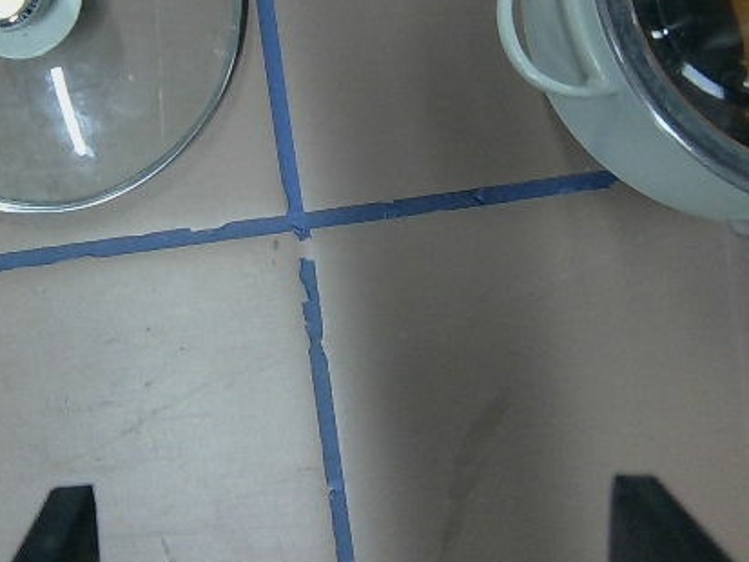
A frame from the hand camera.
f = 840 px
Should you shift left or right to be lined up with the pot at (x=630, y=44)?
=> Right
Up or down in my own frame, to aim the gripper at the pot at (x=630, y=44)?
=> Up
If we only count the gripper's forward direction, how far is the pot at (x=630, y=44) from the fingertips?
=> Roughly 0.187m
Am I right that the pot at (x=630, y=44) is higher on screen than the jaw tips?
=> Yes
